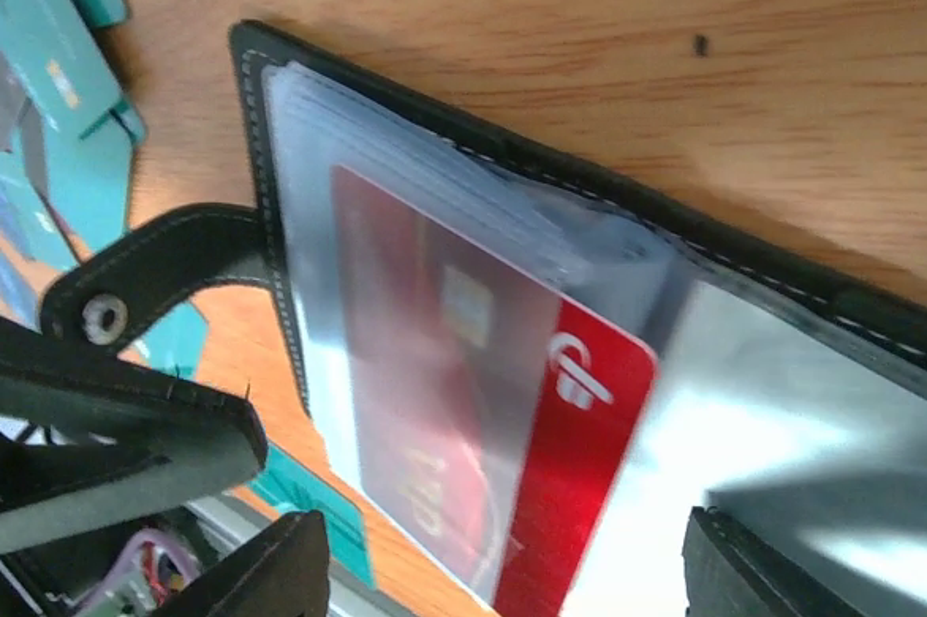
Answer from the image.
If I flick the card holder @ x=799, y=314 sideways toward whichever left-or-right border of the image is closest, does it go right or left?
Answer: Right
To get the teal credit card @ x=54, y=56 more centred, should the arm rotate the camera a bit right?
Answer: No
